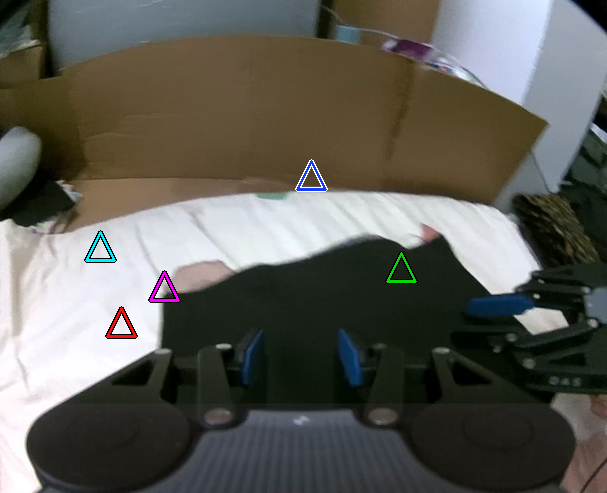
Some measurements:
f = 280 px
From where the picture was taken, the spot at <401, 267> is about 26 centimetres away.
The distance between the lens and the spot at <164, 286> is 25 centimetres.
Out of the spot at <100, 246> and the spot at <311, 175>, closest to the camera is the spot at <100, 246>.
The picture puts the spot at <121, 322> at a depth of 22 centimetres.
